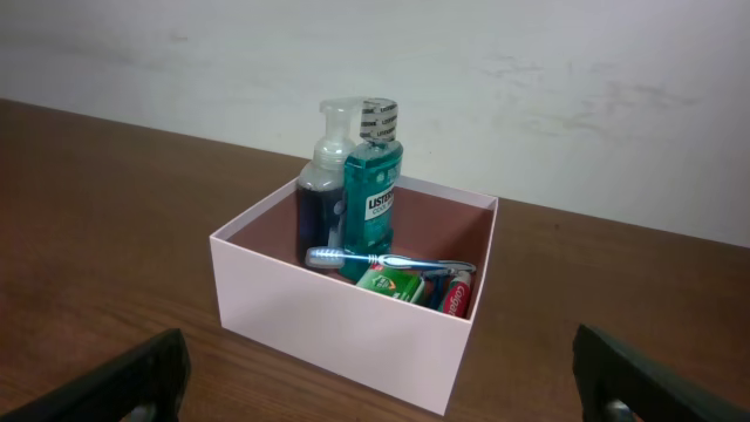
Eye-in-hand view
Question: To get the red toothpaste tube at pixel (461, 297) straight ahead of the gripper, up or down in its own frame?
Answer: down

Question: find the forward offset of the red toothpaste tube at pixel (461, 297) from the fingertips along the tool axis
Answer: 8.5 inches

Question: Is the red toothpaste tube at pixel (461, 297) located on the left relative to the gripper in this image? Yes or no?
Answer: no

